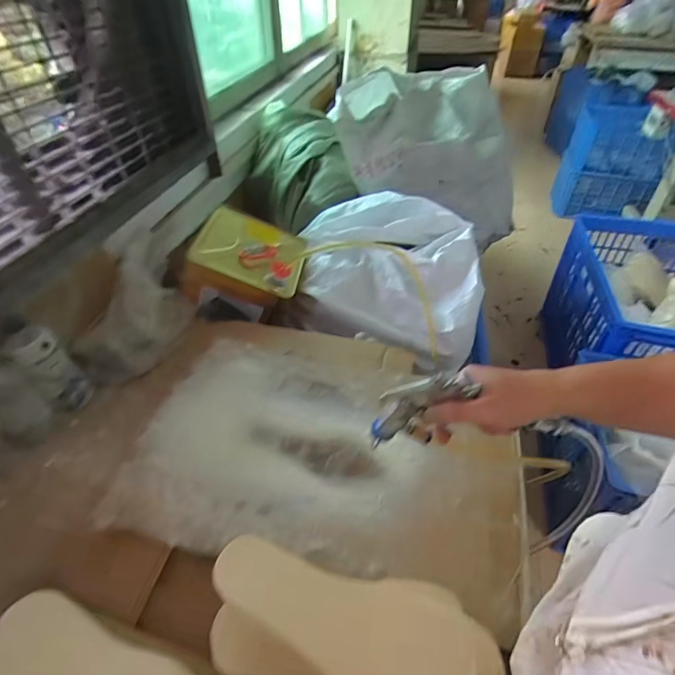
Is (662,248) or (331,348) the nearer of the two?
(331,348)

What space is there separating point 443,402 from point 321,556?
274mm

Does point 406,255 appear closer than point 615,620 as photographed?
No

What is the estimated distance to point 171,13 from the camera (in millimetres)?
1011

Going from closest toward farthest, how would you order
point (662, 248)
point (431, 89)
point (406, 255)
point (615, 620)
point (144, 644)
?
point (615, 620)
point (144, 644)
point (406, 255)
point (431, 89)
point (662, 248)

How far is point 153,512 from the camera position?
0.546 meters

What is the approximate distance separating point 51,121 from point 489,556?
98.2 cm

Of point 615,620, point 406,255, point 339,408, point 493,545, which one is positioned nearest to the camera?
point 615,620

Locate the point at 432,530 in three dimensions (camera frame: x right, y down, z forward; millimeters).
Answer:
(130, 264, 562)

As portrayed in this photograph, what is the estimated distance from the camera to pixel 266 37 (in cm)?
203.6

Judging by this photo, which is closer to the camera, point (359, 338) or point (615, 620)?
point (615, 620)

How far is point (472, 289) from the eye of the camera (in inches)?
34.82

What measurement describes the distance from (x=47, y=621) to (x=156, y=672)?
0.439 feet

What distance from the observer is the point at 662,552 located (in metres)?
0.218

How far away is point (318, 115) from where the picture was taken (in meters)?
1.534

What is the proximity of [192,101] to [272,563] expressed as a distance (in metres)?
1.141

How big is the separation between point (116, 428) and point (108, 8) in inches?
33.27

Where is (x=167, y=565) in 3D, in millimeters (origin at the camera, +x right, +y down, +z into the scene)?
(-211, 283, 511)

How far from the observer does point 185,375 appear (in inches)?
28.54

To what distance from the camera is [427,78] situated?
1293mm

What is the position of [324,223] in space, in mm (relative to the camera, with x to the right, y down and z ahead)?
(-35, -307, 1103)

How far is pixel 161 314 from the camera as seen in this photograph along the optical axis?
854mm

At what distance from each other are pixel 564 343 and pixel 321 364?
1.258 meters
